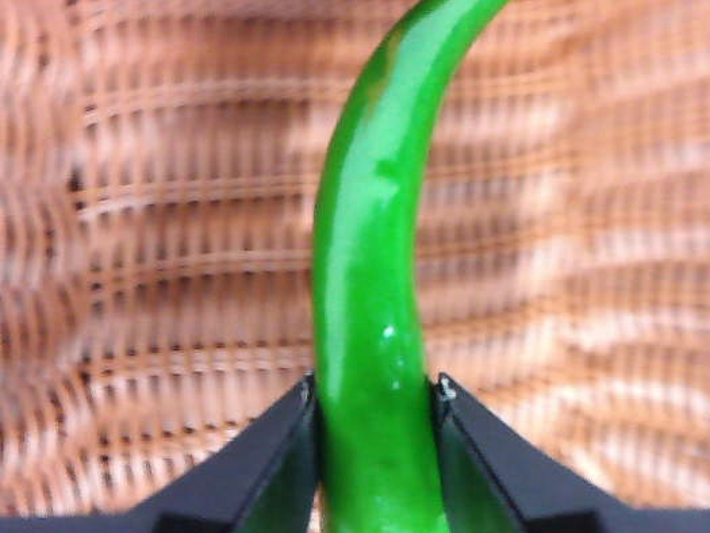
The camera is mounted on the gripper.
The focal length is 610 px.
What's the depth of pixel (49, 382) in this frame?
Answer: 0.15m
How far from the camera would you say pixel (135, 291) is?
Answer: 0.16m
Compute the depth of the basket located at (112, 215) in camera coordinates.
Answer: 0.15m
